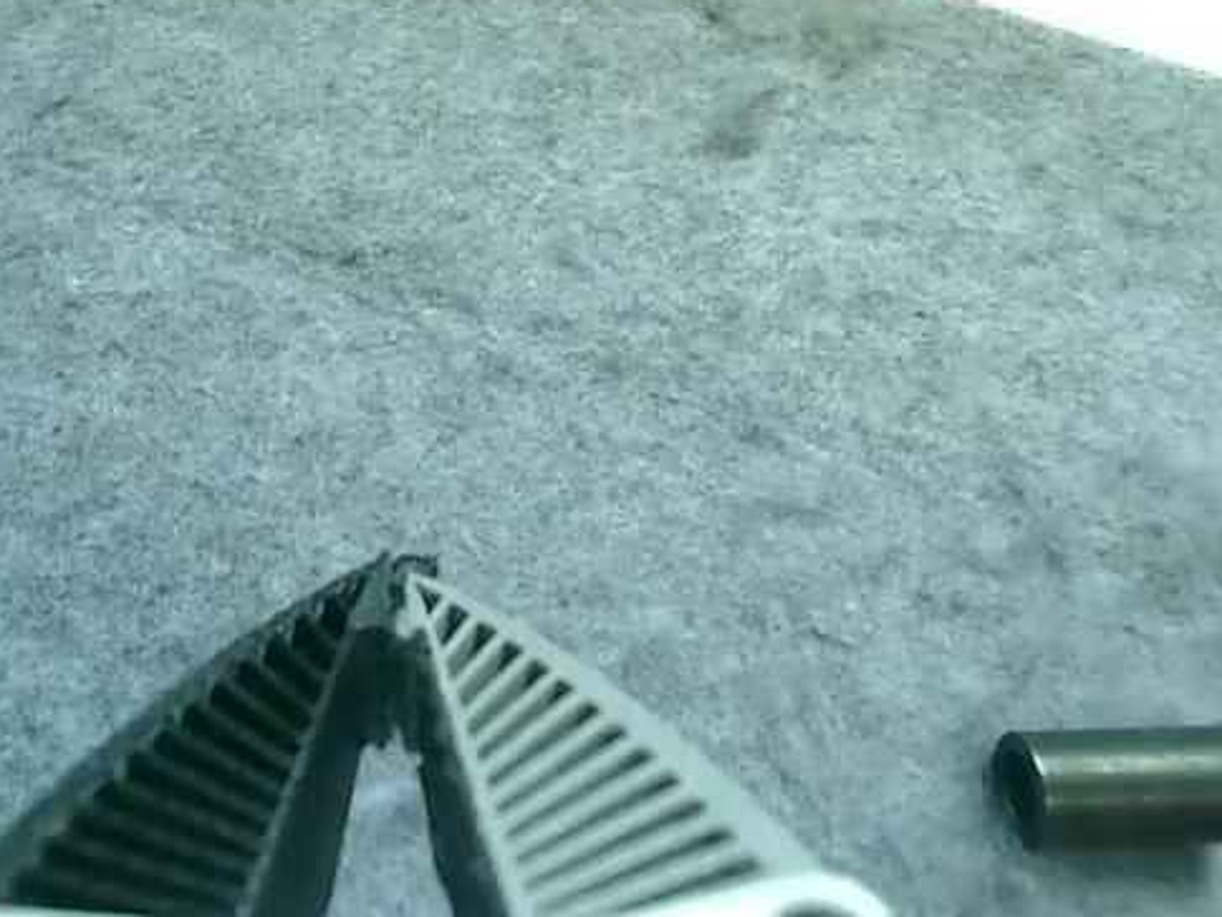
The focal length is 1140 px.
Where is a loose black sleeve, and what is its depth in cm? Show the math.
Position in the image: (1127, 786)
Endpoints: (1125, 727), (1129, 849)
Size in the image = √((1129 − 1125)² + (849 − 727)²) = 122 px
Physical size ≈ 1.8 cm
Distance = focal length × physical size ÷ size in the image = 1140 × 1.8 ÷ 122 = 16.8 cm
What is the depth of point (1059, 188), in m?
0.257
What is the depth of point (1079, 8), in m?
0.290
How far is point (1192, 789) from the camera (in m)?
0.174
